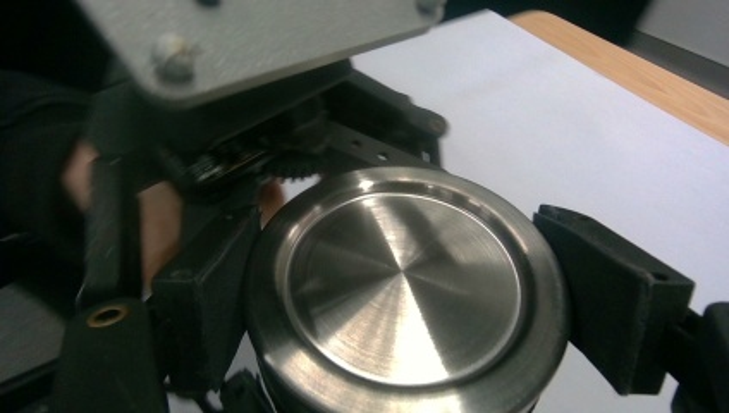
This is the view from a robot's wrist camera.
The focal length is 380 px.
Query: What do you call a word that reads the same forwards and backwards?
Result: A palindrome
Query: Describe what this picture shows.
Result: A round, shiny metal object is held between the black jaws of a gripper, above a white surface with a wooden edge behind it.
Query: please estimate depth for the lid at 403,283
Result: Approx. 7.6 cm.
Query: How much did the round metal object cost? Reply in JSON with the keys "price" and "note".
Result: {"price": null, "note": "The photo can't show what it cost."}
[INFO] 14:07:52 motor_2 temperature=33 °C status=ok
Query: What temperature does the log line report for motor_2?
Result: The log line reports 33 °C for motor_2.
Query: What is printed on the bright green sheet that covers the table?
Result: The sheet is white, and looks blank.
